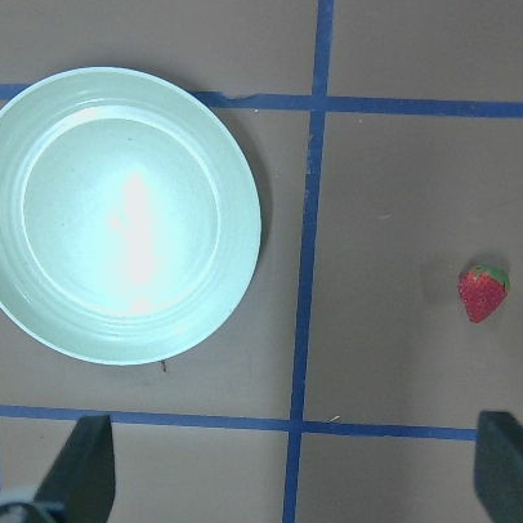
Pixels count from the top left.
The plump red strawberry located at (484, 285) sits 28 cm from the gripper's fingertips.
